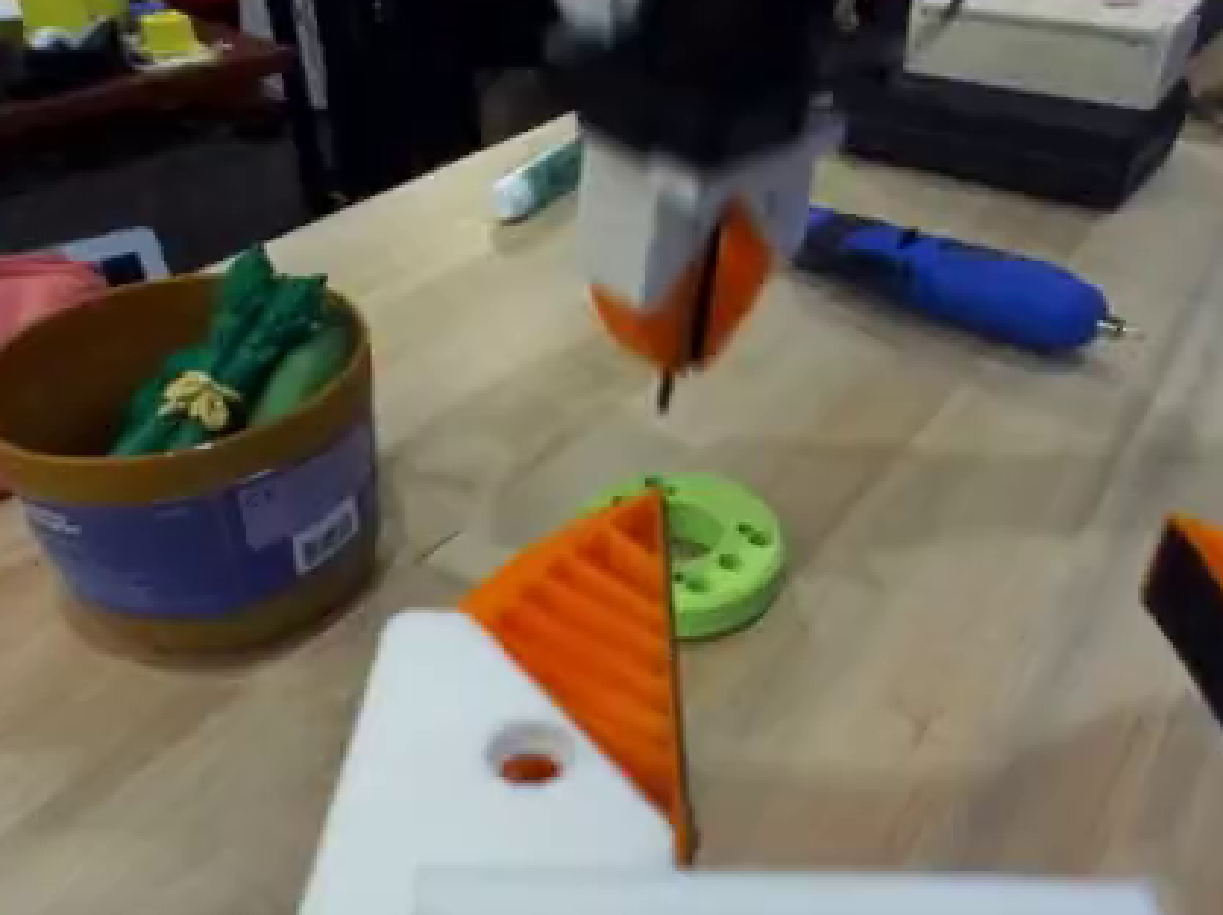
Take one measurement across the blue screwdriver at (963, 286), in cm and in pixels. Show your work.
Actual size ≈ 4.3 cm
Opposite edges: (953, 322), (976, 246)
Size in pixels = √((976 − 953)² + (322 − 246)²) = 79 px
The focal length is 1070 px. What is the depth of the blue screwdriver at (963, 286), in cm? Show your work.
Distance = focal length × actual size ÷ size in pixels = 1070 × 4.3 ÷ 79 = 58.2 cm
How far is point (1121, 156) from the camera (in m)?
0.725
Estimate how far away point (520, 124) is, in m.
2.533
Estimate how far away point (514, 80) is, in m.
2.497
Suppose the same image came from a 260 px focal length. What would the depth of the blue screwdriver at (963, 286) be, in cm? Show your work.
Distance = focal length × actual size ÷ size in pixels = 260 × 4.3 ÷ 79 = 14.2 cm
